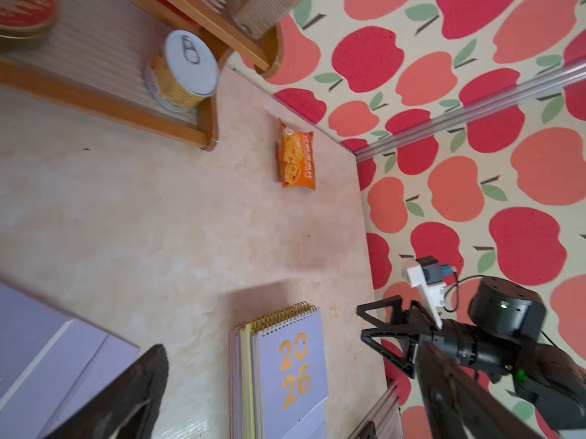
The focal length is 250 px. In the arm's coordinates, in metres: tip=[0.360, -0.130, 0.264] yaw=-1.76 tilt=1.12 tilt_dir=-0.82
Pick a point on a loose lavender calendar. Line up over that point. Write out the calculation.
Loose lavender calendar: pixel (9, 342)
Going straight down, the gripper lands at: (97, 327)
Offset right in the picture ≈ -0.059 m
Offset up in the picture ≈ -0.008 m
Picture right, in the arm's axes = (cos(yaw), sin(yaw)) = (cos(-1.76), sin(-1.76)) = (-0.188, -0.982)
Picture up, in the arm's axes = (-sin(yaw), cos(yaw)) = (0.982, -0.188)
Move = offset right · picture right + offset up · picture up = -0.059 · (-0.188, -0.982) + (-0.008) · (0.982, -0.188) = (0.003, 0.059) m
Target = tip + move = (0.360, -0.130) + (0.003, 0.059) = (0.363, -0.071) m
Distance to move = √(0.003² + 0.059²) = 0.059 m
Already lined up (within 0.02 m)? 0.059 ≥ 0.02, so no
